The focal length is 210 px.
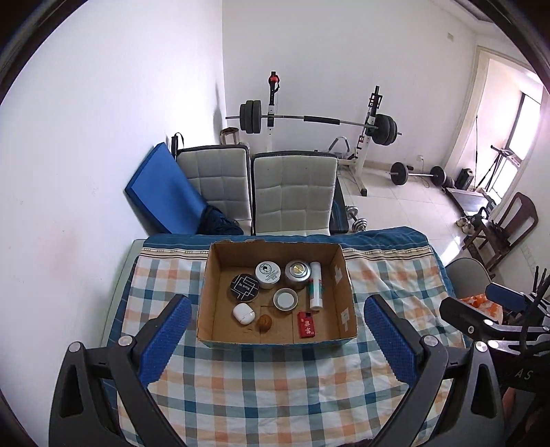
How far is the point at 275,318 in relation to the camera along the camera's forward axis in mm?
507

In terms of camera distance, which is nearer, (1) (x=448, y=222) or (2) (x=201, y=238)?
(2) (x=201, y=238)

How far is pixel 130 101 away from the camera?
1.688 feet

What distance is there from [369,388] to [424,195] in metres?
2.55

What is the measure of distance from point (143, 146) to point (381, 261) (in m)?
0.98

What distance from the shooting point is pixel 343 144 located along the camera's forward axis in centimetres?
212.9

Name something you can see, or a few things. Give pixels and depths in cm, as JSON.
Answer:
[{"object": "silver can", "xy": [297, 272], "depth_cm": 53.6}, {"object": "black round tin", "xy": [244, 286], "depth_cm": 52.8}, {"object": "walnut", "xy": [265, 322], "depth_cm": 47.7}, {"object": "white earbud case", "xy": [243, 314], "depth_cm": 48.7}, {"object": "open cardboard box", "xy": [206, 309], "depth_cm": 44.2}, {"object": "white jar", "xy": [267, 272], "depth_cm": 55.0}]

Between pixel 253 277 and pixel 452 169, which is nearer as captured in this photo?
pixel 253 277

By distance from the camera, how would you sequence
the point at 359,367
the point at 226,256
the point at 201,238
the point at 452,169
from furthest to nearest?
the point at 452,169 → the point at 201,238 → the point at 226,256 → the point at 359,367

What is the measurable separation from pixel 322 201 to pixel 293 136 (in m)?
1.42

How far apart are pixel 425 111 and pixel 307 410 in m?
2.88

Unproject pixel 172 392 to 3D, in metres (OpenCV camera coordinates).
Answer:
(-0.248, 0.378, 0.352)

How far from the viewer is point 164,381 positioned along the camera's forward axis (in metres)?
0.37

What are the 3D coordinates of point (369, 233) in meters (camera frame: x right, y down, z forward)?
(0.331, -0.003, 0.707)

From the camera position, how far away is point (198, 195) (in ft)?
3.32

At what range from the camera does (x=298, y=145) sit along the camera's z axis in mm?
2196

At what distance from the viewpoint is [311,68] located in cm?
156.2

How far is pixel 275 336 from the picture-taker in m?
0.47
